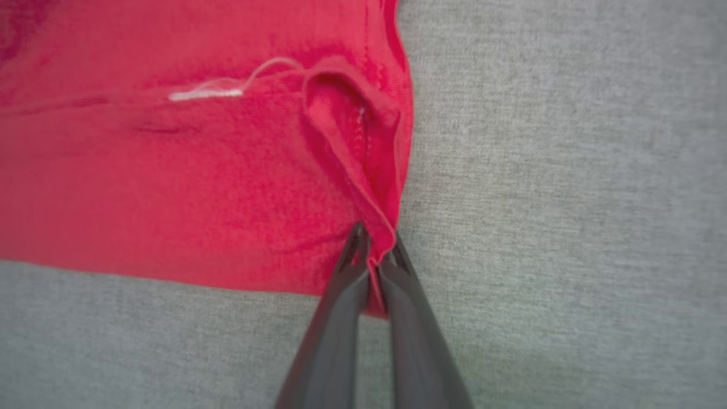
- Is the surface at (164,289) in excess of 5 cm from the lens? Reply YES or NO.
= YES
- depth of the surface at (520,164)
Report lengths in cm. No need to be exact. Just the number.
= 9
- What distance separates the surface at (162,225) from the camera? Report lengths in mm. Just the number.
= 102
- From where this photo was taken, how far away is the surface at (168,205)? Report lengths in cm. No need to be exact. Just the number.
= 10
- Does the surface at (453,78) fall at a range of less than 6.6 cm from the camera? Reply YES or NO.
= NO
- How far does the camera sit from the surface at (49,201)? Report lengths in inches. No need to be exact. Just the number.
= 4
